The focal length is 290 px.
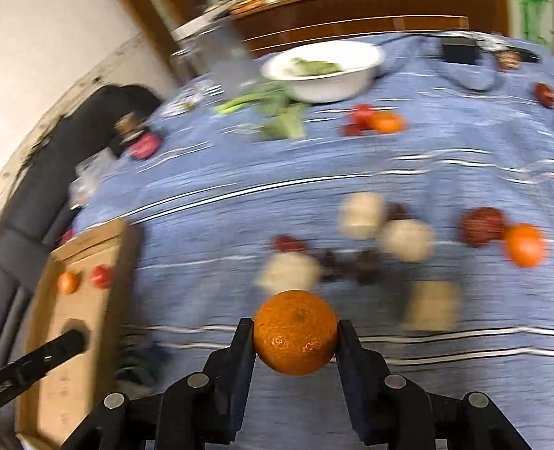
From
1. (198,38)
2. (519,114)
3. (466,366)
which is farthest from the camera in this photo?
(198,38)

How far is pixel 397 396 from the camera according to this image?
6.4 cm

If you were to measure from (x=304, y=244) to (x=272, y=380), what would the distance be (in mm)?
110

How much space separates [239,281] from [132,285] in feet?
0.486

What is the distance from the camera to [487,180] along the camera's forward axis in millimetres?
186

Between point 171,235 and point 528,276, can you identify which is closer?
point 528,276

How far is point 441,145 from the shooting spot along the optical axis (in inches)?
8.99

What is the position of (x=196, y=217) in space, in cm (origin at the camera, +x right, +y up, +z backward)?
(-8.9, 1.0, -30.6)

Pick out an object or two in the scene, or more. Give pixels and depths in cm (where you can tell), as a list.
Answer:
- tray (79, 304): 31.0 cm
- white bowl (322, 68): 33.7 cm
- mandarin (296, 332): 10.2 cm
- dark sofa (47, 197)

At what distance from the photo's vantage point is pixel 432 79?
307 millimetres

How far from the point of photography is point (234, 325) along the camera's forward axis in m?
0.211

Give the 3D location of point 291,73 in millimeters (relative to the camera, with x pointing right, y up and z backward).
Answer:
(17, 213, -359)

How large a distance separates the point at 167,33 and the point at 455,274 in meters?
1.615

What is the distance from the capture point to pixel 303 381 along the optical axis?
168 mm

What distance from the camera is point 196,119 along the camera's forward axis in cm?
48.1

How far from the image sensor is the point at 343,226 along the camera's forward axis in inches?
8.21

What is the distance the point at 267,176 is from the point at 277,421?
0.228m

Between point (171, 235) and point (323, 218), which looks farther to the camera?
point (171, 235)
